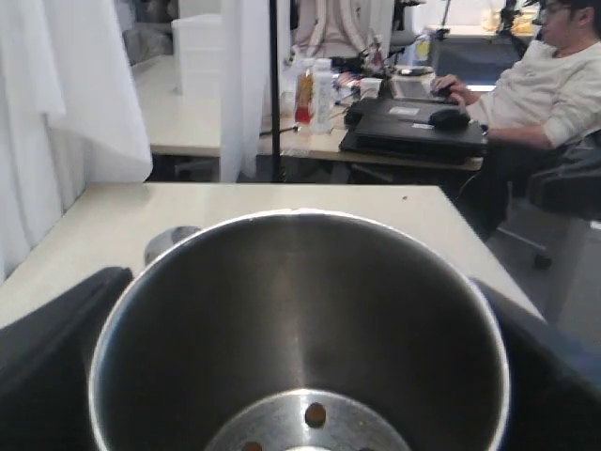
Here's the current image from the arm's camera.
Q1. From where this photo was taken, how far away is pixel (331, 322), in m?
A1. 0.121

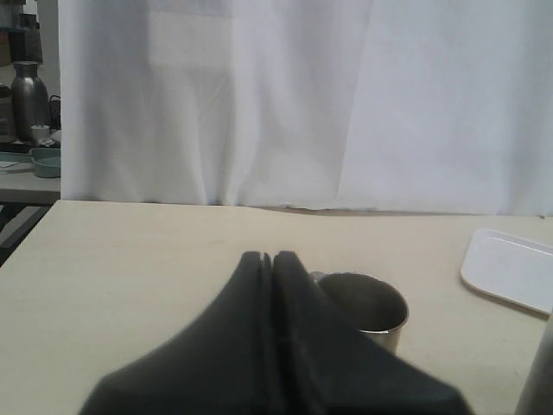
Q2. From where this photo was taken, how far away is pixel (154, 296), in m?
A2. 0.483

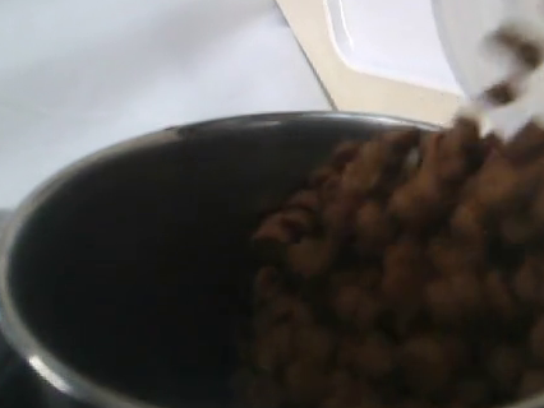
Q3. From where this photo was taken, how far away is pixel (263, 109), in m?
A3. 0.567

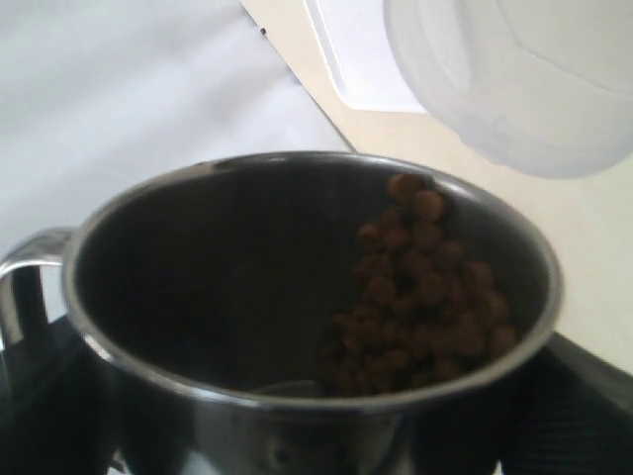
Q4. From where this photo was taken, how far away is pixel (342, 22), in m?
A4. 0.450

